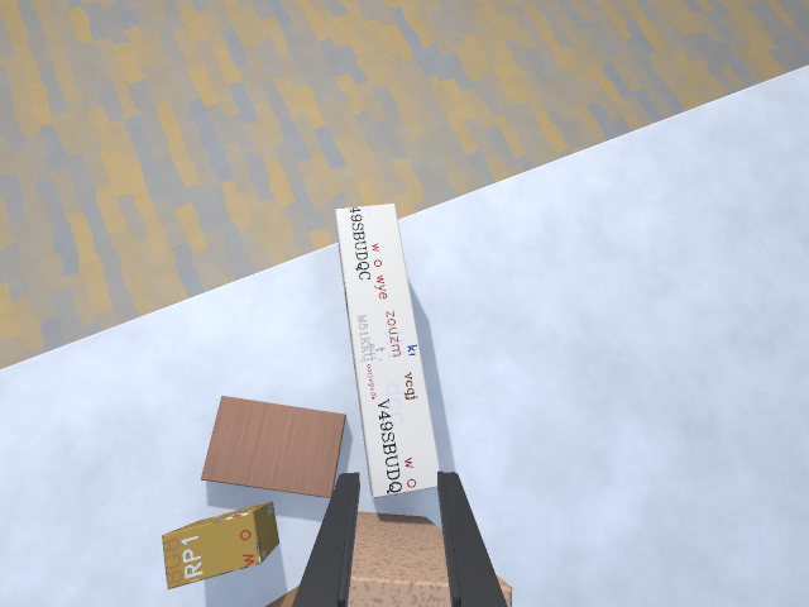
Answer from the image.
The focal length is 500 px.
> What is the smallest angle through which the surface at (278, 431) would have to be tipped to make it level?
0°.
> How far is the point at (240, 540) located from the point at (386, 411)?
10.1 centimeters.
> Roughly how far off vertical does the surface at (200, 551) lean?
90°.
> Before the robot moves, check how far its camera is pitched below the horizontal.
72°.
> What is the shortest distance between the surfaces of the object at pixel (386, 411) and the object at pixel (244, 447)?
1.0 centimeters.
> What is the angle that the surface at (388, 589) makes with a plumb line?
89°.
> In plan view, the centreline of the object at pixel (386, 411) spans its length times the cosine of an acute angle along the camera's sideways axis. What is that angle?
81°.
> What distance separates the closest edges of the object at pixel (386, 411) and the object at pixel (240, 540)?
6.3 centimeters.
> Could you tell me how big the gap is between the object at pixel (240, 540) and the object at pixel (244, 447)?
0.7 centimeters.
